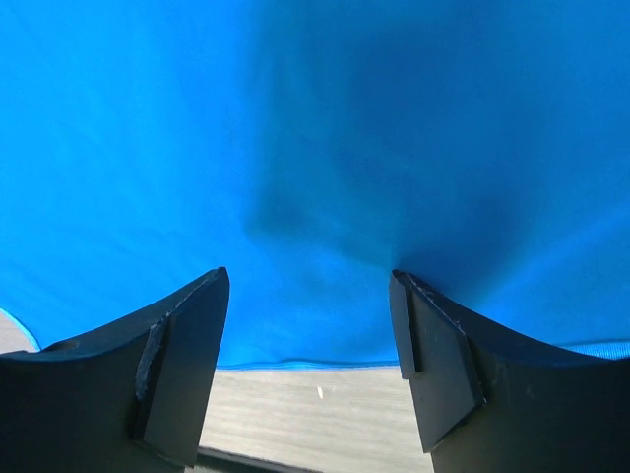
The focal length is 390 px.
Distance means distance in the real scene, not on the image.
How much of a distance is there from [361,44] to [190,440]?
0.124 m

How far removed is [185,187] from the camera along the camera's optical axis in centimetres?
17.0

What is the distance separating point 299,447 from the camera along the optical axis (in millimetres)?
267

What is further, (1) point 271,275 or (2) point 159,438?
(1) point 271,275

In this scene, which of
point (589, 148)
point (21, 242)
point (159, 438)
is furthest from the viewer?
point (21, 242)

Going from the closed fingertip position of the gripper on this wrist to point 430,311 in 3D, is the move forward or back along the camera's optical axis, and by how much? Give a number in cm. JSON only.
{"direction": "back", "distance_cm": 4.5}

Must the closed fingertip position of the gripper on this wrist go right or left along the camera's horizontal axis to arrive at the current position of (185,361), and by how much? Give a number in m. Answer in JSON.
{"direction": "left", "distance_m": 0.032}

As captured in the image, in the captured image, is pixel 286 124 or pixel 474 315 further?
pixel 286 124

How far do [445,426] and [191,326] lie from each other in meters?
0.071

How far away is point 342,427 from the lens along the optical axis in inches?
9.16

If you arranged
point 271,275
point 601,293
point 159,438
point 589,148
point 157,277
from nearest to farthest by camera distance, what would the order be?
point 159,438 → point 589,148 → point 601,293 → point 271,275 → point 157,277

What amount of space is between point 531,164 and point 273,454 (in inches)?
10.82

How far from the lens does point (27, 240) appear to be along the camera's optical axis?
24.3 cm

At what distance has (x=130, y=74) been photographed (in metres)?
0.147

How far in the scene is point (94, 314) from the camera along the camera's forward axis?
10.46 inches

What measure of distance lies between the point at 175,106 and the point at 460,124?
0.104 metres

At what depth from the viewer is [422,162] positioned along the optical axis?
0.126m

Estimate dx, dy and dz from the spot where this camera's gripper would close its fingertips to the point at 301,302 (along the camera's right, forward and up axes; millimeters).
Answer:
(-4, 35, -13)

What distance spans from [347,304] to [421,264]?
42mm

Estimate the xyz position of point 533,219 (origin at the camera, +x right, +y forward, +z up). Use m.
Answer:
(0.070, 0.124, 0.005)

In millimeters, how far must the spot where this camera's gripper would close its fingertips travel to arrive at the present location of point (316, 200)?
32

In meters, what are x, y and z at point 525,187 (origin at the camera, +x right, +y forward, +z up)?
(0.065, 0.119, 0.015)

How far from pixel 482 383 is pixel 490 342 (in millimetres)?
11

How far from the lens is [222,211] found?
0.170 m

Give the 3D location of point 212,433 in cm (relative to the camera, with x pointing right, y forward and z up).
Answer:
(-8.4, 30.7, -15.8)

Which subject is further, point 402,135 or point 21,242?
point 21,242

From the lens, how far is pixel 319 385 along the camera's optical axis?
217mm
